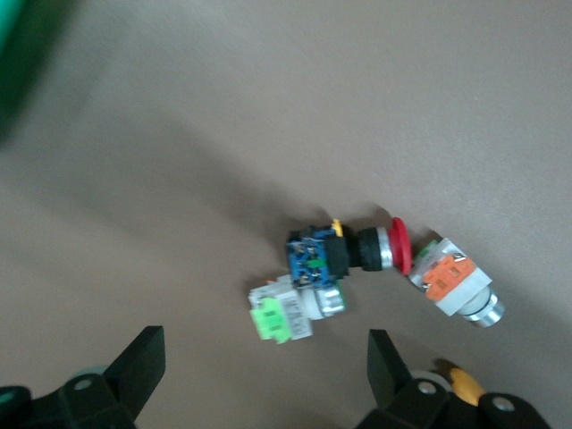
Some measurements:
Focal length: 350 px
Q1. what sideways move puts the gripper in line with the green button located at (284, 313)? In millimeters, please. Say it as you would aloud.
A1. Right: seven millimetres

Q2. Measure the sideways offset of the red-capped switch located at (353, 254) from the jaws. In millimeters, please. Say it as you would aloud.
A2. Right: fifty-one millimetres

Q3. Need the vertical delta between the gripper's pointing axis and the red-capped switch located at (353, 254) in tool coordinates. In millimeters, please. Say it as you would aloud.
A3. Up: thirty-four millimetres

